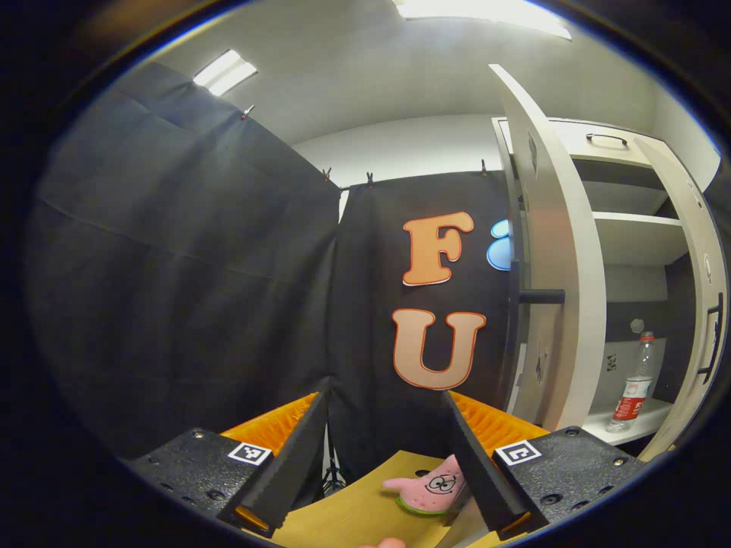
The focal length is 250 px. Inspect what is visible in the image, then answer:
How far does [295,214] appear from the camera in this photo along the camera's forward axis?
33.07 inches

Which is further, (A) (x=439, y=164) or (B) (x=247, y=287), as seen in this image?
(A) (x=439, y=164)

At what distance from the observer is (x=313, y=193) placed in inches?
37.20

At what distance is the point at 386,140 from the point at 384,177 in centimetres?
44.7

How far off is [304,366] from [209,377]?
1.238 feet

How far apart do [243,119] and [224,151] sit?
0.546 feet

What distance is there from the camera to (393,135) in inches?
53.71

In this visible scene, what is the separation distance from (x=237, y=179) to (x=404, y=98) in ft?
4.570

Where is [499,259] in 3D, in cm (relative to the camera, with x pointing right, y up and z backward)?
(45.7, 6.0, -74.5)

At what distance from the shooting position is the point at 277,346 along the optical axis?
70.3 cm

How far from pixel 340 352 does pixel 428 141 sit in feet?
4.542

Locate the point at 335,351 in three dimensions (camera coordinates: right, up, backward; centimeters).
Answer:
(-12.1, -33.9, -89.7)

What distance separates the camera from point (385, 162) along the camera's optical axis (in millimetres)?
1292

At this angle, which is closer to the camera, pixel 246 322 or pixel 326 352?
pixel 246 322

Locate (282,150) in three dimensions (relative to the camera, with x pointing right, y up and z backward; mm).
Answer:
(-315, 515, -755)

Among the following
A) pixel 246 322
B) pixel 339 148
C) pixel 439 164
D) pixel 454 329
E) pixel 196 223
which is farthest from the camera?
pixel 339 148

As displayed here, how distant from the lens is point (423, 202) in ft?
3.131

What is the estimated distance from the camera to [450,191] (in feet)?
2.969

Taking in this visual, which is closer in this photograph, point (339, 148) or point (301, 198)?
point (301, 198)

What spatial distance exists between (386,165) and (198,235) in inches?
44.46

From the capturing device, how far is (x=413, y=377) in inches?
30.96

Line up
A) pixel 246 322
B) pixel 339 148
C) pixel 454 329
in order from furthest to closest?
pixel 339 148, pixel 454 329, pixel 246 322

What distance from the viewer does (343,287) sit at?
38.34 inches
